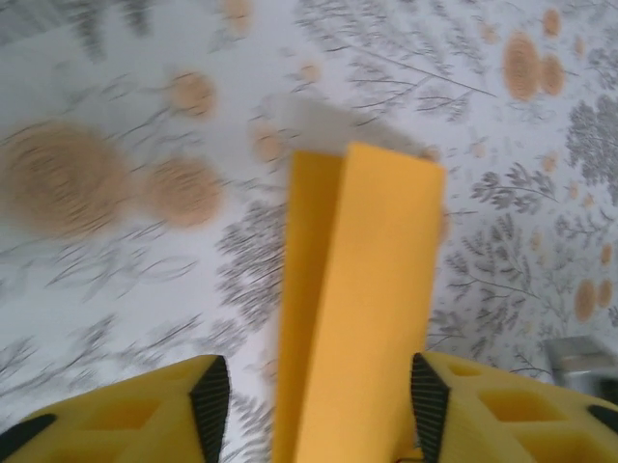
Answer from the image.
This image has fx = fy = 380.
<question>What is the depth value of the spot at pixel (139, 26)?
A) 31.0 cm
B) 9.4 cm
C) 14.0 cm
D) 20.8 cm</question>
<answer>C</answer>
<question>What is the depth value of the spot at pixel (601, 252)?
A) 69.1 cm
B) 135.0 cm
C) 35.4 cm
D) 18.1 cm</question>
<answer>C</answer>
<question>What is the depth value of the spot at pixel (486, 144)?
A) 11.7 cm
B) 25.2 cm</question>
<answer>B</answer>
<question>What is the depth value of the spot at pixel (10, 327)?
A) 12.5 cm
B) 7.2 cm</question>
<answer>A</answer>
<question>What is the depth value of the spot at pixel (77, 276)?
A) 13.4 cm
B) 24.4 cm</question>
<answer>A</answer>
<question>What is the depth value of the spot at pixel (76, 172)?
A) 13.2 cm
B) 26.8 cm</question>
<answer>A</answer>
